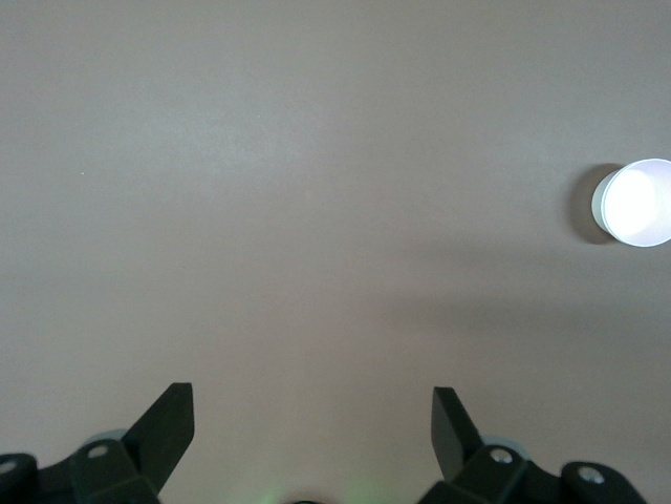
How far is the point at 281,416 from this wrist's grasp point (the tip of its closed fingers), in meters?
0.549

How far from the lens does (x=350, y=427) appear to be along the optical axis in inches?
26.27

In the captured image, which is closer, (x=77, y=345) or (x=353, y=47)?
(x=353, y=47)

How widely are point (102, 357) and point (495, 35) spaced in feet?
2.557

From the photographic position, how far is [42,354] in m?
0.664

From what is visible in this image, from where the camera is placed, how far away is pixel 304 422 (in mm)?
669

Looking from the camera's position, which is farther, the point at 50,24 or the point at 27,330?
the point at 27,330

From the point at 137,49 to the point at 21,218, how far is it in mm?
319

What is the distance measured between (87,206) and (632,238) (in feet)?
2.669

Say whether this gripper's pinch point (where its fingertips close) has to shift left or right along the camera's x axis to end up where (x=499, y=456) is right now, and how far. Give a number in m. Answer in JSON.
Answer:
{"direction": "right", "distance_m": 0.053}

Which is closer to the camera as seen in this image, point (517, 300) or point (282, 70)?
point (282, 70)

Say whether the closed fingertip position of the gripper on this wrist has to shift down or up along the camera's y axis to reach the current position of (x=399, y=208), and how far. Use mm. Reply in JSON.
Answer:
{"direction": "up", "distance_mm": 134}

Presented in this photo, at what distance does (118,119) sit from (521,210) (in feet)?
2.022

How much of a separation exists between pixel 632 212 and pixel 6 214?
3.100 feet

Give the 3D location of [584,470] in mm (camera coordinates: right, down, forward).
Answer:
(60, 52, 98)

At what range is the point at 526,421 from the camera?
655mm

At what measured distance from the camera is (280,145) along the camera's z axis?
601 mm

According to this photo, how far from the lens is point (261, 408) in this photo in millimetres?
667

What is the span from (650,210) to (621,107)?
0.503ft

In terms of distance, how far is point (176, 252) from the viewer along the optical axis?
0.631 m

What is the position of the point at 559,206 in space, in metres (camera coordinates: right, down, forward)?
(0.329, -0.075, 0.602)

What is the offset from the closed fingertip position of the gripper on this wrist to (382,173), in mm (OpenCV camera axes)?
(75, -185, 439)

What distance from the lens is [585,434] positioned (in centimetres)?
65.5

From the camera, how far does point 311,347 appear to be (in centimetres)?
64.8

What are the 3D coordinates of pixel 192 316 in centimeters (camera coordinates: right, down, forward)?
(-23.3, 9.6, 64.6)
